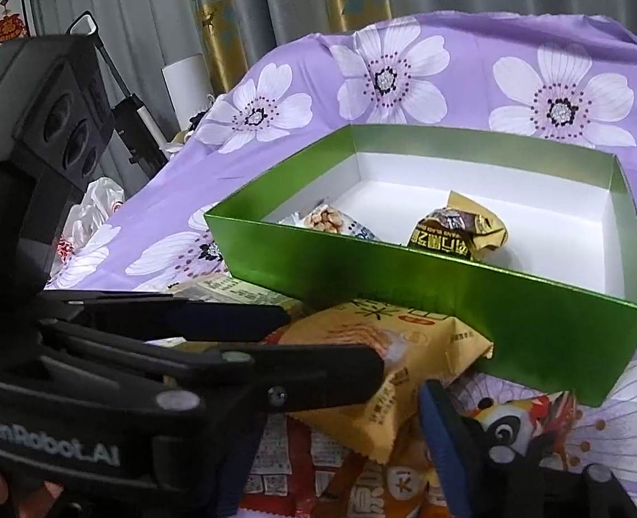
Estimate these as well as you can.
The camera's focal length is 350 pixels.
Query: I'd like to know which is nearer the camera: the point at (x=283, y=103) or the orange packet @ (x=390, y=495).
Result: orange packet @ (x=390, y=495)
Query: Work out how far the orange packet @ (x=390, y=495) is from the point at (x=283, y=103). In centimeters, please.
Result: 70.0
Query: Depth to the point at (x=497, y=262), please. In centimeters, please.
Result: 22.9
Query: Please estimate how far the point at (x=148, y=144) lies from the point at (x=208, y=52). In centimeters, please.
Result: 45.1
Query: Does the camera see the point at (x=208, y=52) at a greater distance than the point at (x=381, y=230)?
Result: yes
